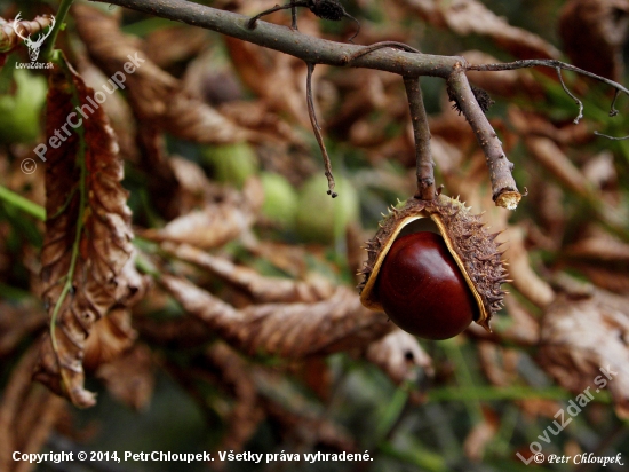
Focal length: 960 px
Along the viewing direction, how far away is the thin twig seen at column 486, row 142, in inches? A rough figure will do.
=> 12
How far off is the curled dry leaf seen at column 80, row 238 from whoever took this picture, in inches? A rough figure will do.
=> 16
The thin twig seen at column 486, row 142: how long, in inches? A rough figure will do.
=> 2
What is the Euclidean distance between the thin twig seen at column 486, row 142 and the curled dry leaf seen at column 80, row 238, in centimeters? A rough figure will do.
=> 19
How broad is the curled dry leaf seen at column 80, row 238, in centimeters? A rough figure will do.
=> 4
